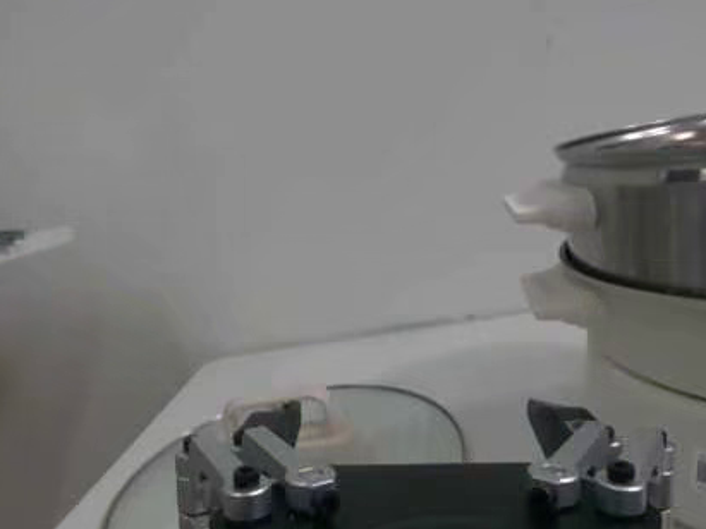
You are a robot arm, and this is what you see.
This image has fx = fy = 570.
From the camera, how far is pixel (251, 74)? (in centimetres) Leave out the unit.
68.0
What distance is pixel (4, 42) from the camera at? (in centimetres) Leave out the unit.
69.8
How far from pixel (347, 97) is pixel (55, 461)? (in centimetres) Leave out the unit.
67.6
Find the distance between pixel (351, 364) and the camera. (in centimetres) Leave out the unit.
65.6
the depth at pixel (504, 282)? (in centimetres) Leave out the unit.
71.4
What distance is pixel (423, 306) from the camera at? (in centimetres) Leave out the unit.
73.3
